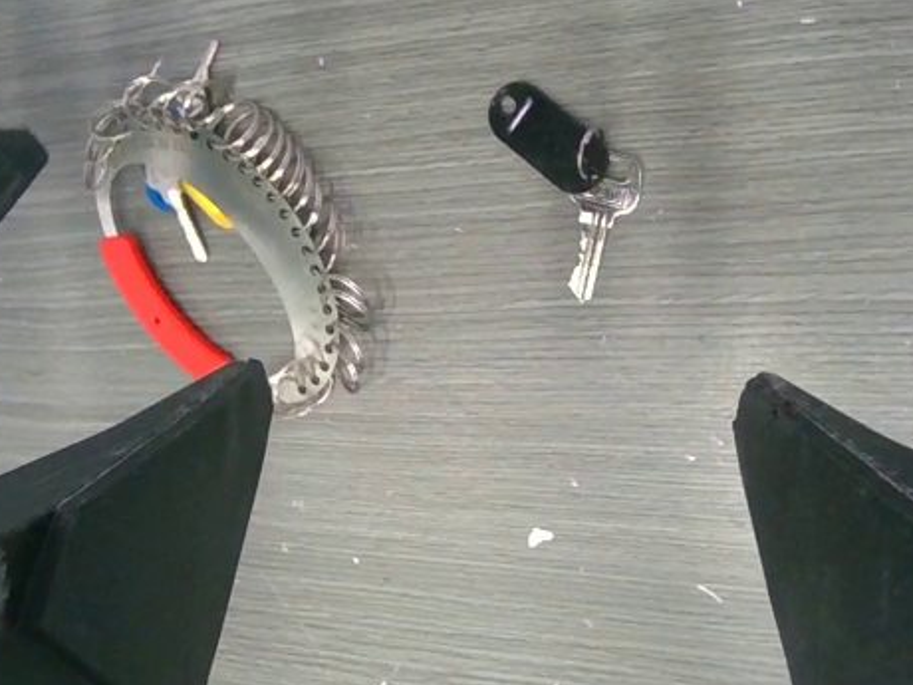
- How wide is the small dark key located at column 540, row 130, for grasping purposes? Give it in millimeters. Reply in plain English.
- The small dark key located at column 540, row 130 is approximately 22 mm in width.
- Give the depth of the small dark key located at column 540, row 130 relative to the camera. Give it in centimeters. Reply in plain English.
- The camera is separated from the small dark key located at column 540, row 130 by 29.5 cm.
